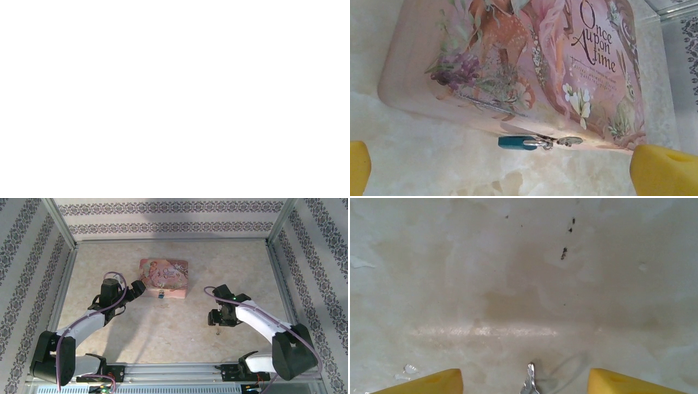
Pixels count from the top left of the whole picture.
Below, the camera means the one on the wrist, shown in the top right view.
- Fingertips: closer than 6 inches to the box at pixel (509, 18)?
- yep
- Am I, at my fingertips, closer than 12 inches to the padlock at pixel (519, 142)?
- yep
